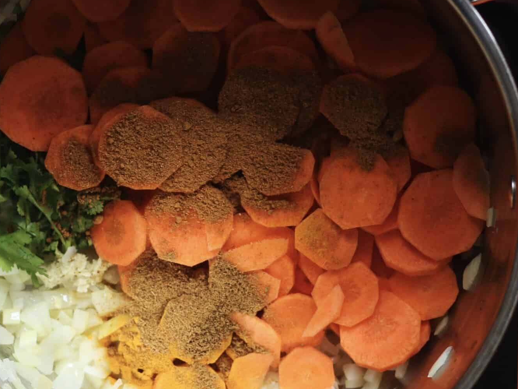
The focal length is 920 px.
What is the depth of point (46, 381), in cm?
40.6
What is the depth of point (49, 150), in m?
0.40
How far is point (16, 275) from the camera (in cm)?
41.0
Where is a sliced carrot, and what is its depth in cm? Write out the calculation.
Pixel: (40, 101)
Edges: (7, 136), (72, 69)
Span in the image = √((72 − 7)² + (136 − 69)²) = 93 px
True span ≈ 4.1 cm
Depth = focal length × true span ÷ span in the image = 920 × 4.1 ÷ 93 = 40.6 cm
